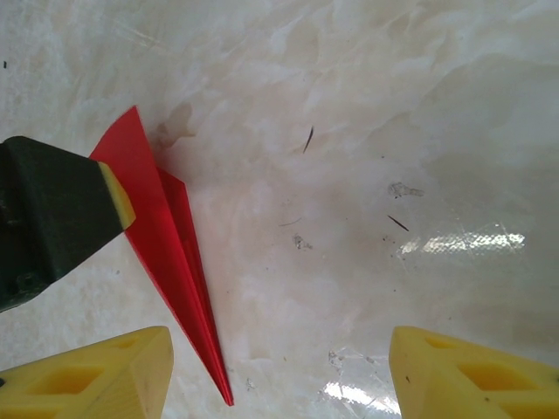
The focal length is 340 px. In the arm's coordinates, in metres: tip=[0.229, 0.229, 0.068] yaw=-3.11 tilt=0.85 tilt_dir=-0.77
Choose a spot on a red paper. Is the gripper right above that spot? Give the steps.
Red paper: pixel (162, 236)
Spot straight below the gripper: (372, 312)
Gap right in the image ≈ -0.120 m
Gap up in the image ≈ 0.035 m
Image right, in the arm's axes = (cos(yaw), sin(yaw)) = (cos(-3.11), sin(-3.11)) = (-1.000, -0.032)
Image up, in the arm's axes = (-sin(yaw), cos(yaw)) = (0.032, -1.000)
Move = gap right × image right + gap up × image up = -0.120 × (-1.000, -0.032) + 0.035 × (0.032, -1.000) = (0.121, -0.031) m
Target = tip + move = (0.229, 0.229) + (0.121, -0.031) = (0.350, 0.198) m
Distance to move = √(0.121² + (-0.031)²) = 0.125 m
Lined up (within 0.02 m)? 0.125 ≥ 0.02, so no
